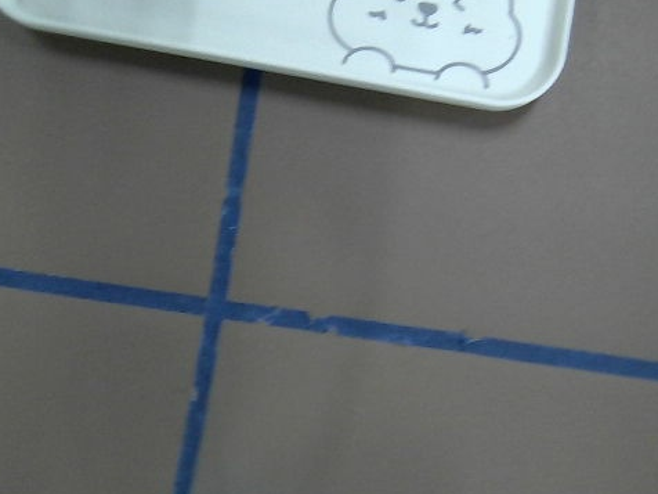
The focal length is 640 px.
<question>What distance separates the surface at <545, 479> from the surface at <268, 349>?
[a] 0.269 m
[b] 0.828 m
[c] 0.472 m
[d] 0.153 m</question>
<answer>d</answer>
<question>Distance of the surface at <268, 349> from the lens?
[a] 0.640 m
[b] 0.324 m
[c] 1.263 m</question>
<answer>b</answer>
<question>Tell me the distance from the viewpoint to the surface at <459, 426>.
[a] 0.166 m
[b] 0.317 m
[c] 0.087 m</question>
<answer>b</answer>
<question>In this picture, how far from the camera is the surface at <137, 271>?
[a] 0.480 m
[b] 1.016 m
[c] 0.699 m
[d] 0.330 m</question>
<answer>d</answer>
<question>What's the distance to the surface at <534, 89> from the camera position?
[a] 0.669 m
[b] 0.338 m</question>
<answer>b</answer>
<question>From the camera, how far is the surface at <545, 479>?
[a] 1.330 m
[b] 2.740 m
[c] 0.313 m
[d] 0.645 m</question>
<answer>c</answer>
<question>i need the depth for the surface at <347, 233>
[a] 0.332 m
[b] 0.654 m</question>
<answer>a</answer>
